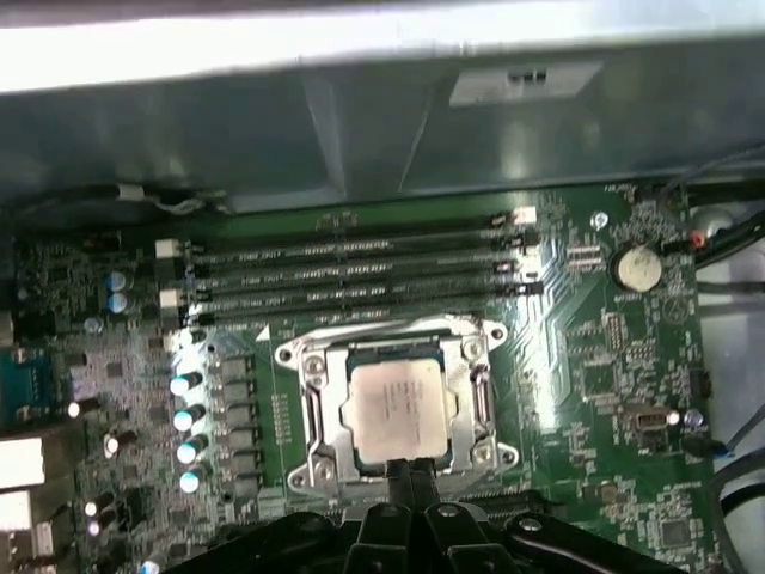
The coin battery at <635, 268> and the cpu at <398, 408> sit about 12 cm from each other.
